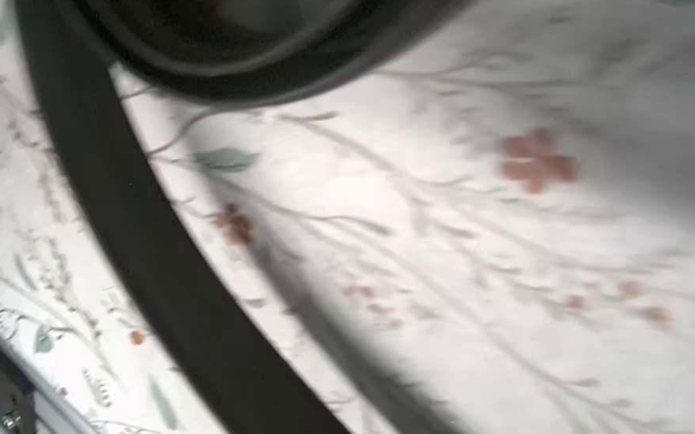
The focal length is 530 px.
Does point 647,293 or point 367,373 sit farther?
point 367,373

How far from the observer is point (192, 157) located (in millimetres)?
176

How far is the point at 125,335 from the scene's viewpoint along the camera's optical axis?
9.29 inches

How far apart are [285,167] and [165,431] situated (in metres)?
0.158

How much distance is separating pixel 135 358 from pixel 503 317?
166 millimetres

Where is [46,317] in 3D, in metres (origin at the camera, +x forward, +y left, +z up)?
(0.268, 0.169, -0.054)

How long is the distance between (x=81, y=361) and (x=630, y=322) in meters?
0.245

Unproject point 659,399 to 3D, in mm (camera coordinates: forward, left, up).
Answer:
(144, -64, -37)

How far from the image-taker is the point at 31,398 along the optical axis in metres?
0.315

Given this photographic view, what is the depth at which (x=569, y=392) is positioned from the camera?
0.499 ft

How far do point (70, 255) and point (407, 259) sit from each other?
6.55 inches

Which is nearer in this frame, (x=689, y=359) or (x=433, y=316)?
(x=689, y=359)

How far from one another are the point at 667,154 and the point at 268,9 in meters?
0.091

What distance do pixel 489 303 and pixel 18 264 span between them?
0.243m

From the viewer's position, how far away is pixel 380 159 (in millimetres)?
149

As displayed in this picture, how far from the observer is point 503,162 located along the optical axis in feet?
0.450

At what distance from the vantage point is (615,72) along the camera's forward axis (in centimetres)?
12.3

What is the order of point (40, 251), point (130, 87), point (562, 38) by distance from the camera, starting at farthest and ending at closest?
point (40, 251) > point (130, 87) > point (562, 38)

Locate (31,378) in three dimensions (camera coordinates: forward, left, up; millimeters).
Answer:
(310, 207, -102)

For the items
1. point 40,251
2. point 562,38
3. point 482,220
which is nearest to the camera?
point 562,38

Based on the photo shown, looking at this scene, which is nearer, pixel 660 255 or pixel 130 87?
pixel 660 255

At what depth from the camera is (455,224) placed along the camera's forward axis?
0.484 ft

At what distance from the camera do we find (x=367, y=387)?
0.589 ft
